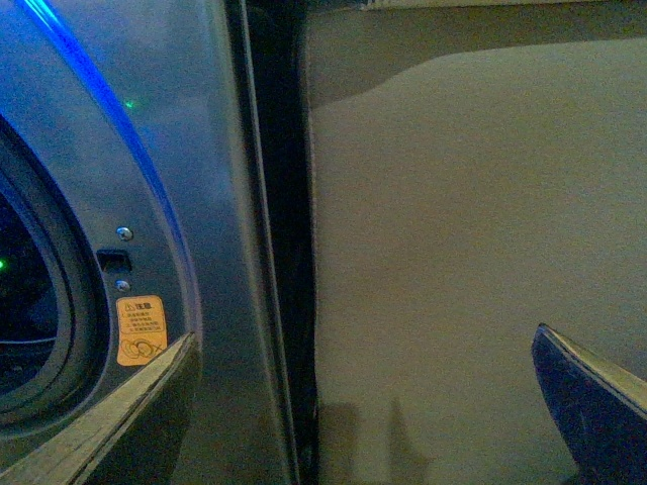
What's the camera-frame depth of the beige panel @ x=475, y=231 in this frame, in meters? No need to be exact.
0.23 meters
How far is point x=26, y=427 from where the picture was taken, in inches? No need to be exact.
14 inches
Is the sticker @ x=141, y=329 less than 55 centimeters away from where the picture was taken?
yep
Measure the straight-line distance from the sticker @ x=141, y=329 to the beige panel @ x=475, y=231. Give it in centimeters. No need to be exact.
22 centimeters
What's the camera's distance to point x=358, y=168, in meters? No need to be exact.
0.22 meters
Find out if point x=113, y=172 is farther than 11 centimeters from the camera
yep
